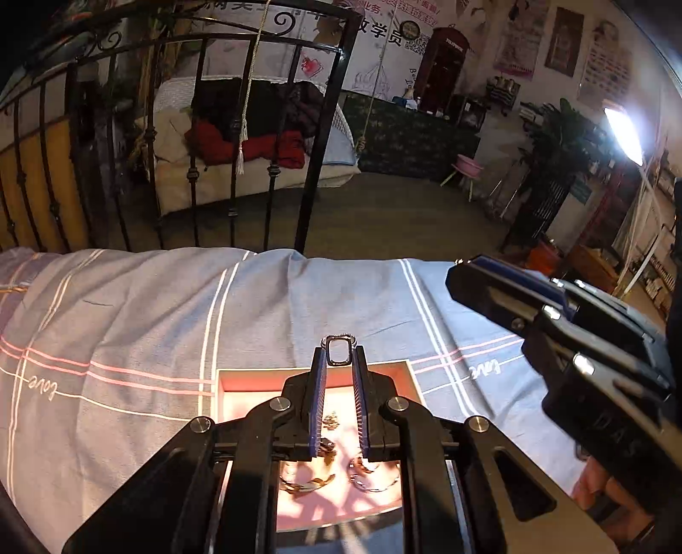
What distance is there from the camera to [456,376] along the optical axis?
12.65 inches

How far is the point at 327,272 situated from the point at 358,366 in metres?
0.307

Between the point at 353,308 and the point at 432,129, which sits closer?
the point at 353,308

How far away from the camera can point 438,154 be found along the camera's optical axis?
2397 mm

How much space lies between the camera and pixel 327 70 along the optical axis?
1747mm

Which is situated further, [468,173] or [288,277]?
[468,173]

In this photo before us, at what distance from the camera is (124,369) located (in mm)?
199

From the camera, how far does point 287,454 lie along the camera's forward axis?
0.213ft

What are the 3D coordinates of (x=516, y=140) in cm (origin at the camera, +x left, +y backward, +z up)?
(-194.0, -206.7, 162.2)

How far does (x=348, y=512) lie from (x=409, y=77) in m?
3.137

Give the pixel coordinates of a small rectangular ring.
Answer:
(339, 350)

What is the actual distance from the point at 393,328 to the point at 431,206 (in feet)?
6.716

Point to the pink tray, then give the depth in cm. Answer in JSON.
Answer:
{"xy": [255, 379], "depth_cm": 23.2}

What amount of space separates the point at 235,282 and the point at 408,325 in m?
0.248

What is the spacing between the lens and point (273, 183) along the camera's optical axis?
0.677 metres

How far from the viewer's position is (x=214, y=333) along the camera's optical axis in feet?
0.919

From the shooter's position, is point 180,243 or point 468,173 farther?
point 468,173

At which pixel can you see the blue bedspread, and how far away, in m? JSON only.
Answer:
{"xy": [150, 306], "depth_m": 0.265}

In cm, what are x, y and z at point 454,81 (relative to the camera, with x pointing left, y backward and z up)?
(-130.2, -208.9, 235.2)

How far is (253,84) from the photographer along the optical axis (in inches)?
40.85
